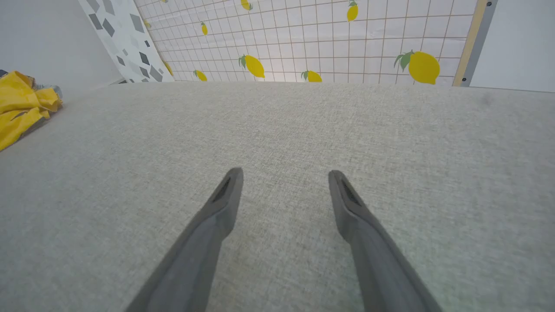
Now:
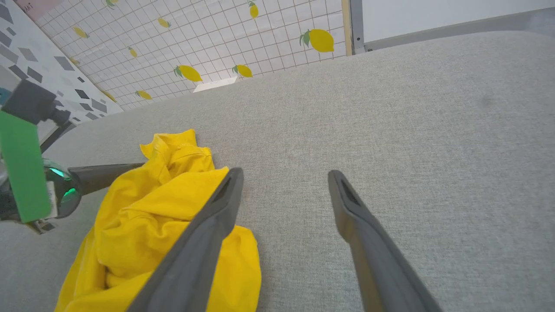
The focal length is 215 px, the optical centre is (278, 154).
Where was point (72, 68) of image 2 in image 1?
[142, 30]
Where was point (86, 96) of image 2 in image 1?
[147, 62]
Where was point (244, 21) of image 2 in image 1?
[336, 21]
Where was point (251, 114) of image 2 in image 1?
[363, 141]
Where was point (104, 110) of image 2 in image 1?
[159, 80]
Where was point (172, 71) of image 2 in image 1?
[237, 59]
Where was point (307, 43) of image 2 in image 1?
[403, 66]
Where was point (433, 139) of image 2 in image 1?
out of view
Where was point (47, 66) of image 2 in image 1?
[121, 22]
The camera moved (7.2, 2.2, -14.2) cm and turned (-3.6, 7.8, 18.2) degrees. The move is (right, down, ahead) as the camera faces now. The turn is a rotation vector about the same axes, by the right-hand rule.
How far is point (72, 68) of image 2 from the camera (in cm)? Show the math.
In image 1: (142, 30)
Lens distortion: too large to triangulate
Estimated depth ≈ 102.2 cm
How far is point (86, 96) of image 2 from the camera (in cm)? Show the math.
In image 1: (147, 62)
Lens distortion: too large to triangulate
Estimated depth ≈ 116.4 cm
